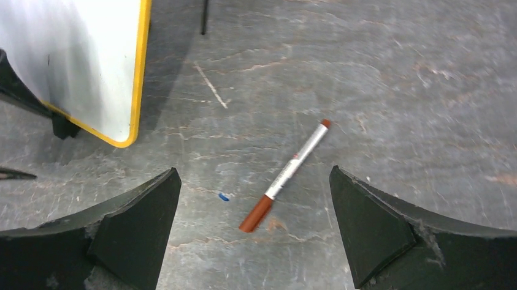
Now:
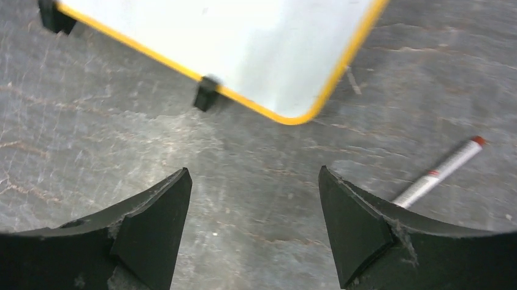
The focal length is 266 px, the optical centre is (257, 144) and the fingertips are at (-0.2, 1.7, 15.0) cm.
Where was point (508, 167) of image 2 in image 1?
[357, 139]
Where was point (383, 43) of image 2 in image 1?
[238, 66]
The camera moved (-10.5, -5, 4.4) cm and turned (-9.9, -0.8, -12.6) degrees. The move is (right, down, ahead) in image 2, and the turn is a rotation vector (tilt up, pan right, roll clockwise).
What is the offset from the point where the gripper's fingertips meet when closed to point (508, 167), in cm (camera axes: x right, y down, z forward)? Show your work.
Same point in image 1: (357, 139)
Lens distortion: small
With the camera's turn undone = (357, 139) rotated by (9.9, 0.8, 12.6) degrees = (366, 116)
Shift in x = 366 - 508 = -142 px
Pixels from centre = 366 - 257 = 109 px
Depth = (focal length · move right - pixels from centre · move ahead) / shift = (266 · (-10.5) - 109 · 4.4) / (-142) = (-2793 - 479.6) / (-142) = -3272.6 / (-142) = 23.0 cm
Right of the camera ≈ 22.0 cm
Down from the camera ≈ 2.0 cm
Offset = (right, down, depth) - fingertips = (22.0, 2.0, 23.0) - (-0.2, 1.7, 15.0) = (22.2, 0.3, 8.0) cm
Between the fingers? no
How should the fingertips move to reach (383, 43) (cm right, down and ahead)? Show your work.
Same point in image 1: (238, 66)
Lens distortion: small
With the camera's turn undone = (238, 66) rotated by (9.9, 0.8, 12.6) degrees = (264, 11)
Shift in x = 264 - 383 = -119 px
Pixels from centre = 264 - 257 = 7 px
Depth = (focal length · move right - pixels from centre · move ahead) / shift = (266 · (-10.5) - 7 · 4.4) / (-119) = (-2793 - 30.8) / (-119) = -2823.8 / (-119) = 23.7 cm
Right of the camera ≈ 11.3 cm
Down from the camera ≈ -9.2 cm
Offset = (right, down, depth) - fingertips = (11.3, -9.2, 23.7) - (-0.2, 1.7, 15.0) = (11.5, -10.9, 8.7) cm
Between the fingers? no
